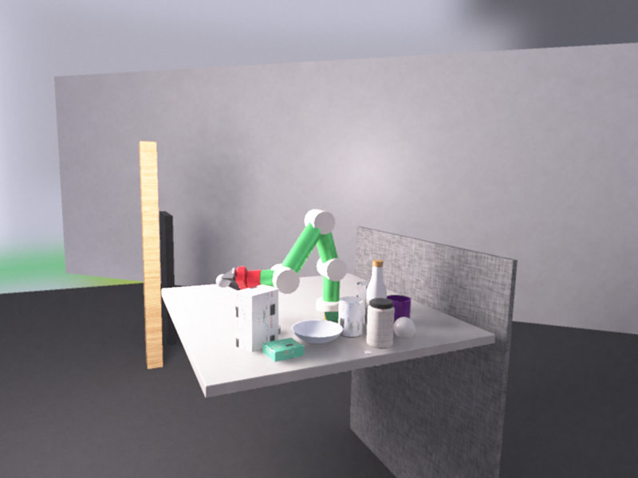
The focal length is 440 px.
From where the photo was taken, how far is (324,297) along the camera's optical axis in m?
1.571

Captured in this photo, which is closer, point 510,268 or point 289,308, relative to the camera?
point 510,268

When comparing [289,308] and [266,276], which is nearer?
[266,276]

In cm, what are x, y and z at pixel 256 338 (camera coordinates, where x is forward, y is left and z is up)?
(119.9, 17.1, -27.3)

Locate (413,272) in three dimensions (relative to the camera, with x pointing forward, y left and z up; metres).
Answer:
(1.802, -0.388, -0.136)

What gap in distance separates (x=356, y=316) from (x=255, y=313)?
1.011 feet

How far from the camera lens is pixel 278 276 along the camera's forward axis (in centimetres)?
136.3

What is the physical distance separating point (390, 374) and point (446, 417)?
369 mm

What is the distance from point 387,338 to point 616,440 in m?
1.898

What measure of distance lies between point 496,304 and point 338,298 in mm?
527

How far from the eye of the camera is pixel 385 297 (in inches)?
51.97

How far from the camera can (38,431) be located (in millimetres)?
2261

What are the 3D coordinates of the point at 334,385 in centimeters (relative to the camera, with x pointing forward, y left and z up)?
(283.7, -10.0, -94.5)

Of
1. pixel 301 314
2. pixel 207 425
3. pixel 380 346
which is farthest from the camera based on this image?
pixel 207 425

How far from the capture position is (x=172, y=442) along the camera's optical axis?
2192 millimetres

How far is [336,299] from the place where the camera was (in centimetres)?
156.7

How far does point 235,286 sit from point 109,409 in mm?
1601

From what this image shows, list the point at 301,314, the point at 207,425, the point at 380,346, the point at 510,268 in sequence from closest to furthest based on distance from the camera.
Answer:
the point at 380,346, the point at 510,268, the point at 301,314, the point at 207,425

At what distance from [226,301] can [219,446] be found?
3.093ft

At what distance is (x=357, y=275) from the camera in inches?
87.25

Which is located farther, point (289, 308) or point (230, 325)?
point (289, 308)

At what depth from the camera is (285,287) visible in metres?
1.376

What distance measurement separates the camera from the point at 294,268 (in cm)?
141.0
